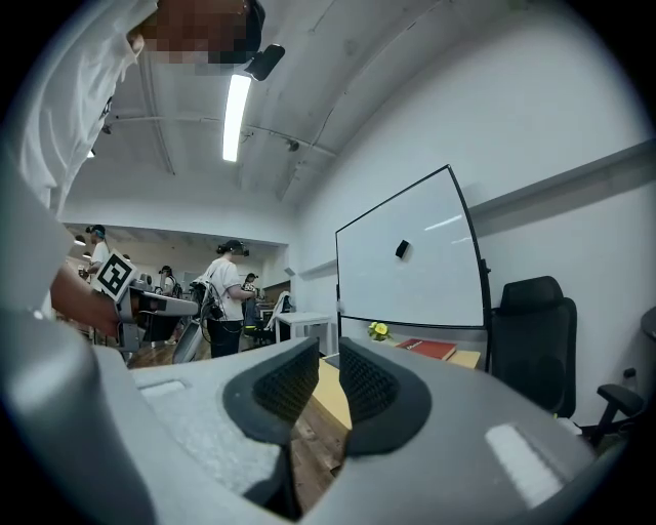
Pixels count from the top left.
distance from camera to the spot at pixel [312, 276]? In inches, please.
114.7
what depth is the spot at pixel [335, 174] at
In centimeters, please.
219.1
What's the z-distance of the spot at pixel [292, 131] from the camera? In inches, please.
74.0
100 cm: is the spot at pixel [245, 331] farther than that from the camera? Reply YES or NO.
YES
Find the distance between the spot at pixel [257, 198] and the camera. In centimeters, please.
319.1
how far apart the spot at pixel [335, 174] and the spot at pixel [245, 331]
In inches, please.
116.7
